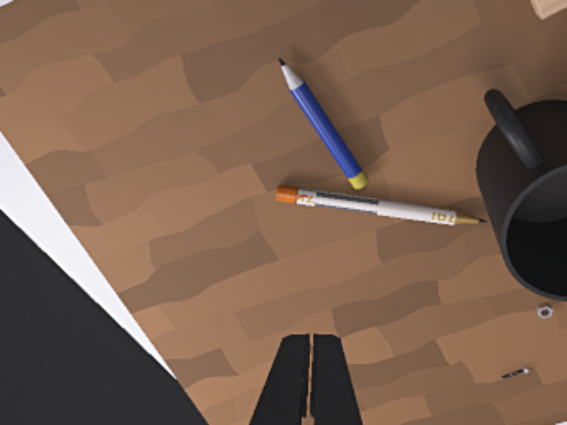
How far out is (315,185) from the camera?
428 millimetres

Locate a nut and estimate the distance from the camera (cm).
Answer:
(544,313), 45.8 cm

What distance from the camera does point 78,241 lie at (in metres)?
0.471

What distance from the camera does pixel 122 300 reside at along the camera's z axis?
494 millimetres

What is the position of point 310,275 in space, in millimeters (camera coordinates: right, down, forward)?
(20, 45, 465)

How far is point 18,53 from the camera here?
40.5cm

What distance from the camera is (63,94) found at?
41.5 cm

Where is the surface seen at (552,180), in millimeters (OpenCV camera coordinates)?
(173, -21, 403)

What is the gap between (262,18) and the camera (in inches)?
14.84

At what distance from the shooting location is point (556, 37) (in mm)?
362

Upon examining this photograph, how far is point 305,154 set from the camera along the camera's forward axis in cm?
41.8

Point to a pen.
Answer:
[325, 127]
